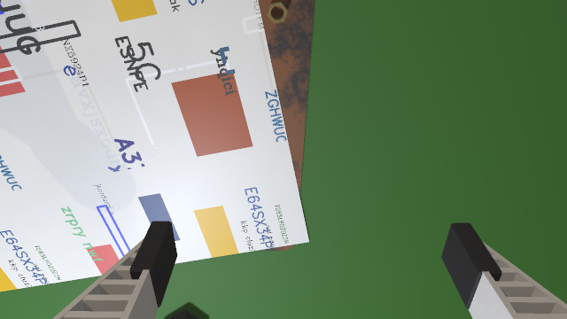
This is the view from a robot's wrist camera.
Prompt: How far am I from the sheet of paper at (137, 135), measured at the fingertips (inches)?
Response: It's 6 inches.

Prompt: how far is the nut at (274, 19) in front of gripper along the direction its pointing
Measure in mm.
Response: 111 millimetres along the approach axis.

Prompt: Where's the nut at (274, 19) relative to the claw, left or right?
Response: Going by the photo, left.

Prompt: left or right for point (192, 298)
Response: For point (192, 298), it's left.

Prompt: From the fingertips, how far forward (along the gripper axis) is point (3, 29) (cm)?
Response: Still 11 centimetres.

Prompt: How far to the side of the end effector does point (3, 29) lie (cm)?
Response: 16 centimetres to the left to line up with point (3, 29).

